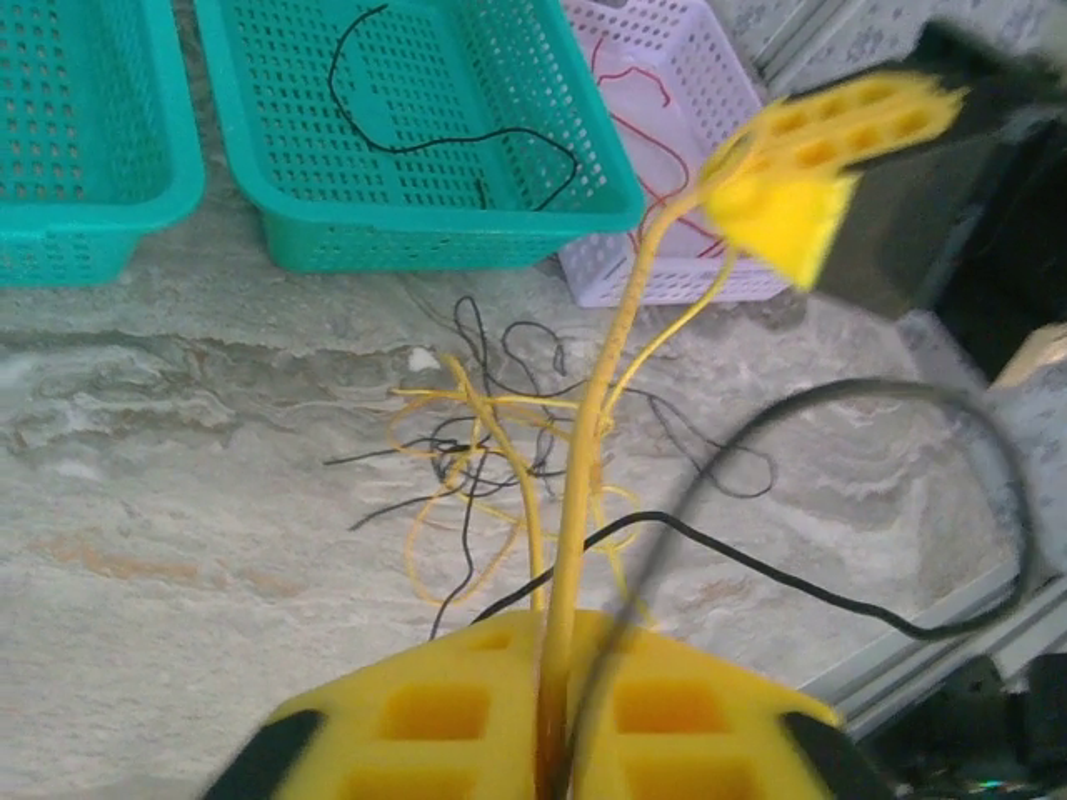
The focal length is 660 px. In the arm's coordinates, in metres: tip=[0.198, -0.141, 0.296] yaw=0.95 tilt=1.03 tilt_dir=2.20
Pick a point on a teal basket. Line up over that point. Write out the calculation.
Teal basket: at (102, 167)
Going straight down, the gripper lands at: (283, 722)
Offset right in the image ≈ -0.157 m
Offset up in the image ≈ 0.291 m
Image right, in the arm's axes = (cos(yaw), sin(yaw)) = (cos(0.95), sin(0.95)) = (0.582, 0.813)
Image up, in the arm's axes = (-sin(yaw), cos(yaw)) = (-0.813, 0.582)
Move = offset right × image right + offset up × image up = -0.157 × (0.582, 0.813) + 0.291 × (-0.813, 0.582) = (-0.328, 0.042) m
New position = tip + move = (0.198, -0.141) + (-0.328, 0.042) = (-0.130, -0.099) m
Length of the move = √((-0.328)² + 0.042²) = 0.331 m
Already lined up (within 0.02 m)? 0.331 ≥ 0.02, so no
